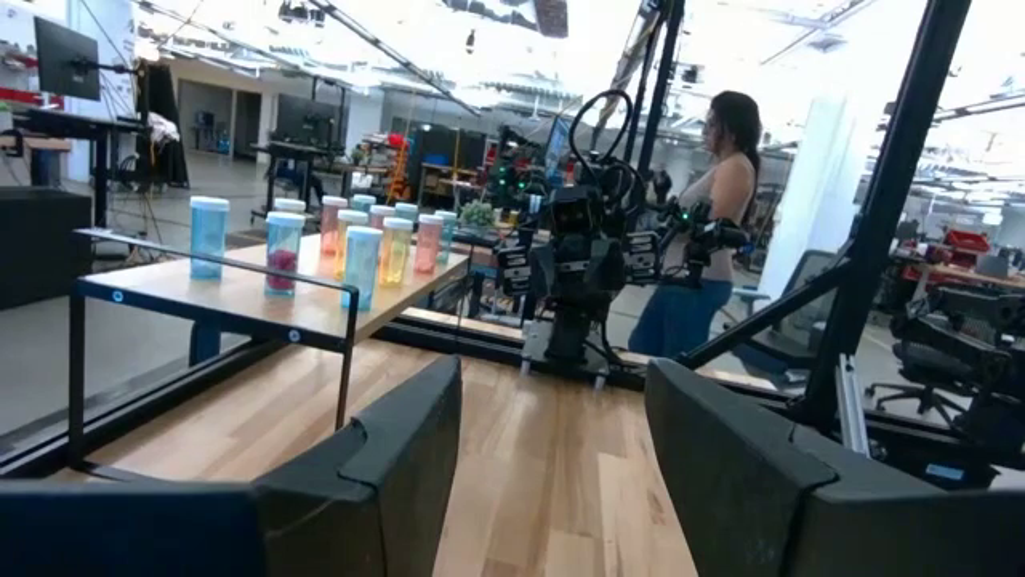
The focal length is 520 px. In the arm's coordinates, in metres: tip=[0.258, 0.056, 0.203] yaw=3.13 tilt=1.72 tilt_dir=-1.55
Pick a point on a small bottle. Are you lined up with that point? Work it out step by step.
Small bottle: at (209, 207)
Where the gripper would land if lowered straight down: below the image
Gap right in the image: about -0.241 m
Gap up in the image: about 0.283 m
Image right, in the arm's axes = (cos(yaw), sin(yaw)) = (cos(3.13), sin(3.13)) = (-1.000, 0.012)
Image up, in the arm's axes = (-sin(yaw), cos(yaw)) = (-0.012, -1.000)
Move = gap right * image right + gap up * image up = -0.241 * (-1.000, 0.012) + 0.283 * (-0.012, -1.000) = (0.238, -0.286) m
New position = tip + move = (0.258, 0.056) + (0.238, -0.286) = (0.496, -0.230) m
Distance to move = sqrt(0.238^2 + (-0.286)^2) = 0.372 m
Lined up (within 0.02 m)? 0.372 >= 0.02, so no
